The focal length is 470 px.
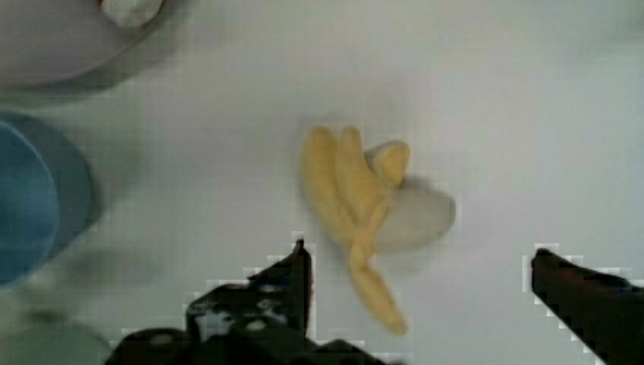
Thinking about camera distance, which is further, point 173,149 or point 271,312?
point 173,149

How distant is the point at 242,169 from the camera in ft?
1.039

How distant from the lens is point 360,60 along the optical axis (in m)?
0.319

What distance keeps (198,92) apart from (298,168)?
86 millimetres

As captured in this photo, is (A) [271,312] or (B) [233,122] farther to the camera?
(B) [233,122]

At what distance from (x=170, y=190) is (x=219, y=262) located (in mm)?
58

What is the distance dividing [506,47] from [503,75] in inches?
0.75

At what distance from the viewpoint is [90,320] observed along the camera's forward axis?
12.10 inches

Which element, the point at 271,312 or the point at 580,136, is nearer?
the point at 271,312

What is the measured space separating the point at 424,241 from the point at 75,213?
8.70 inches

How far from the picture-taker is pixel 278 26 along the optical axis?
322 millimetres

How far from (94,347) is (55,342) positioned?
24 millimetres

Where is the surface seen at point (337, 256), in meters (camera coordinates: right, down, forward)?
(0.006, 0.052, 0.309)

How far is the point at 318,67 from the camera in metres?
0.320

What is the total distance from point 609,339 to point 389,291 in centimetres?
18.4

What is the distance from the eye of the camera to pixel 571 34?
1.041 ft

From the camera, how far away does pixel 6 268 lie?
0.295 metres

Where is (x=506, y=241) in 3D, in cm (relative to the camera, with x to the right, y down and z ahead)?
(11.5, 4.1, 30.3)

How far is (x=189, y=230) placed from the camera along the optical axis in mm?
315

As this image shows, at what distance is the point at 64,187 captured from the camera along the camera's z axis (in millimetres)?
285

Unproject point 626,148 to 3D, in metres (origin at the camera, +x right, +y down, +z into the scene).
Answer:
(0.196, -0.019, 0.308)
